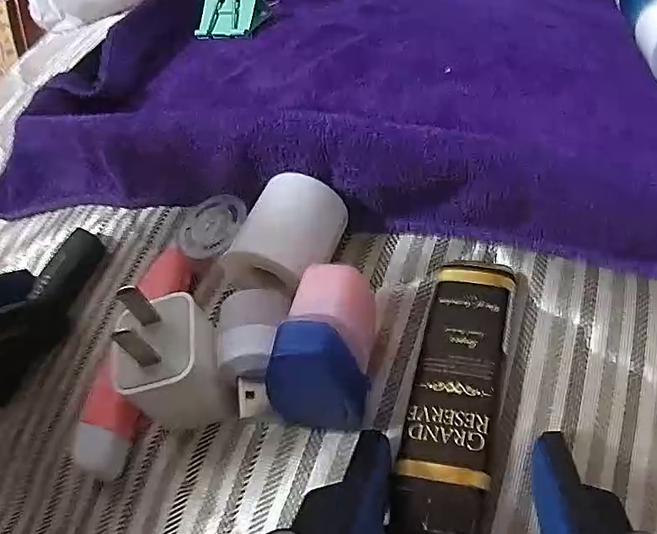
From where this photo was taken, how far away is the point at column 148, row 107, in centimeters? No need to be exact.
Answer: 25 centimeters
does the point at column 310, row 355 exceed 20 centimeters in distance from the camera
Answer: nope
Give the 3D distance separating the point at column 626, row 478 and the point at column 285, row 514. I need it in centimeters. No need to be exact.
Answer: 9 centimeters
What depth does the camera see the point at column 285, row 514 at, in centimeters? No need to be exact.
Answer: 12 centimeters
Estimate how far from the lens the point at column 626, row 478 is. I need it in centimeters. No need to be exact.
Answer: 10 centimeters
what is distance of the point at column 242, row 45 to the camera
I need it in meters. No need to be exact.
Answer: 0.27 meters
